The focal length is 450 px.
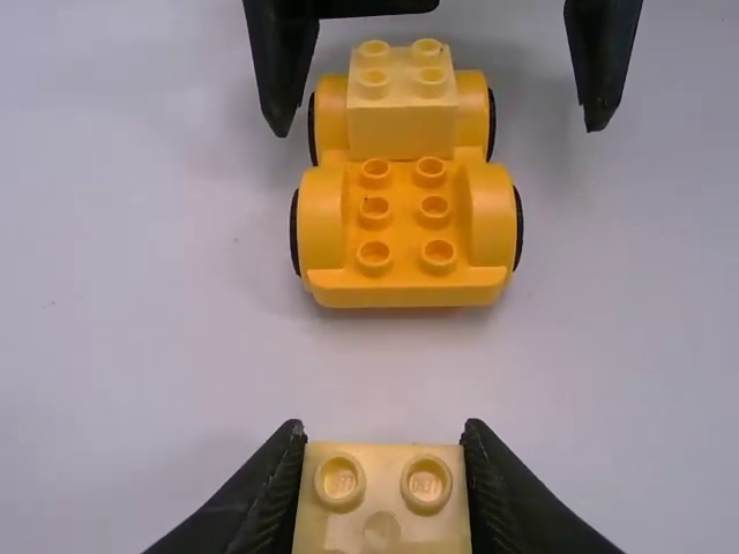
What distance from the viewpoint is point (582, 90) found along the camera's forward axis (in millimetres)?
142

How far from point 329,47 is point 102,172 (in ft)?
0.39

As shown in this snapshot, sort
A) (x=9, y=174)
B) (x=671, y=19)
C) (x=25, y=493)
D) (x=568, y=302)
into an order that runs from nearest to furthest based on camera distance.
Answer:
(x=25, y=493), (x=568, y=302), (x=9, y=174), (x=671, y=19)

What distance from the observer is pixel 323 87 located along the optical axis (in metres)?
0.14

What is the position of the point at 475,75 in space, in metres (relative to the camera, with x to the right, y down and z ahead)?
(0.030, -0.066, 0.143)

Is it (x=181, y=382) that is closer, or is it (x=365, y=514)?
(x=365, y=514)

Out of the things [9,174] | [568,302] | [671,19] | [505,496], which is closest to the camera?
[505,496]

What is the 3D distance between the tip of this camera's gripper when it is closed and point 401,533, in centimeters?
2.0

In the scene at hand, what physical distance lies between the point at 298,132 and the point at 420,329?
0.10 m

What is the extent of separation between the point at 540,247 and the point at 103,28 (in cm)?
25.6

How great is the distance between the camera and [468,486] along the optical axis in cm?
8.3

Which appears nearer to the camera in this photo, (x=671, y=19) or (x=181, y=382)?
(x=181, y=382)

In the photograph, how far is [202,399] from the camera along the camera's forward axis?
0.12 metres

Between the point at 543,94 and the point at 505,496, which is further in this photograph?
the point at 543,94

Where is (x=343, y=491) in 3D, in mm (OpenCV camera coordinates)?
(-7, 39, 84)

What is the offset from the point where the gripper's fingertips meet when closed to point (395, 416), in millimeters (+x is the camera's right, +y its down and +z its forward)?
(4, -1, 18)

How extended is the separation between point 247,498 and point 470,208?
8.2 centimetres

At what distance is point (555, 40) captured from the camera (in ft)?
0.72

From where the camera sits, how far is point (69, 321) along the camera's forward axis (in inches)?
5.18

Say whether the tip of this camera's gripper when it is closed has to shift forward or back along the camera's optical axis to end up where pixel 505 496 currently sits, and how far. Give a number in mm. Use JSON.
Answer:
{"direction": "back", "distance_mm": 30}

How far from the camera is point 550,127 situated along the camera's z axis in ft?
0.59

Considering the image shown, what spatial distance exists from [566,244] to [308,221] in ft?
0.28

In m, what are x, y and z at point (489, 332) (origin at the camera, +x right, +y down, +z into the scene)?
(0.031, 0.014, 0.126)

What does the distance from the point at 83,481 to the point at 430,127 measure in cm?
12.7

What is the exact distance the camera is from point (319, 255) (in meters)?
0.11

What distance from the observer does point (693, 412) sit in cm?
11.2

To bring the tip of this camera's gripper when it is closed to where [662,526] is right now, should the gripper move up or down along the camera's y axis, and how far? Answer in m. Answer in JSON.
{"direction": "down", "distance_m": 0.019}
